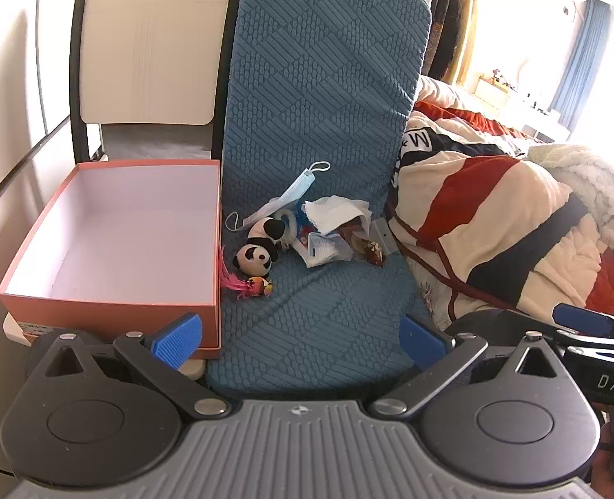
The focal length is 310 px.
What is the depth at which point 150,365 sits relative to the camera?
73 mm

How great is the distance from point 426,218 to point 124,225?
1.947 ft

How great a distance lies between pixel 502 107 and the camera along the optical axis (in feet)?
6.078

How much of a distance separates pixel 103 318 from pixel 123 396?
12.56 inches

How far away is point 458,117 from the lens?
72.4cm

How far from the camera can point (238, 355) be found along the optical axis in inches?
16.20

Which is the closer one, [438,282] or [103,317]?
[103,317]

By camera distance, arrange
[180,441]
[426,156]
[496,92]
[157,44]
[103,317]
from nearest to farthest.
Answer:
[180,441] → [103,317] → [157,44] → [426,156] → [496,92]

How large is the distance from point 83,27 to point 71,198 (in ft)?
1.145

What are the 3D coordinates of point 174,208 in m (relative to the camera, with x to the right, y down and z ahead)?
(-0.278, -0.085, 0.596)

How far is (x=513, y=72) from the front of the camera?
1.899 metres

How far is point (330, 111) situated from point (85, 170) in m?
0.503

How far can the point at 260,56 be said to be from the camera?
0.444 metres

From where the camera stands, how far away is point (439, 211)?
1.690 ft

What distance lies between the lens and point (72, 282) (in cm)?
41.6

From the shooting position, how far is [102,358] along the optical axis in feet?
0.248

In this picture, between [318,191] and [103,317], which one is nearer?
[103,317]

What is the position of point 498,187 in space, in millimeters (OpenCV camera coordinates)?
(321, -103, 433)

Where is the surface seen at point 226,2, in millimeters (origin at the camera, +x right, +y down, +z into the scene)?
(-136, -423, 383)

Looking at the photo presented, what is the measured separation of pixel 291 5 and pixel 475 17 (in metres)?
1.659

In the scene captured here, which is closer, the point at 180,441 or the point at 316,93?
the point at 180,441

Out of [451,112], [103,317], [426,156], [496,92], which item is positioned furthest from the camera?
[496,92]

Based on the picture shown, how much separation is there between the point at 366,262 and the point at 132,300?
43.9 cm
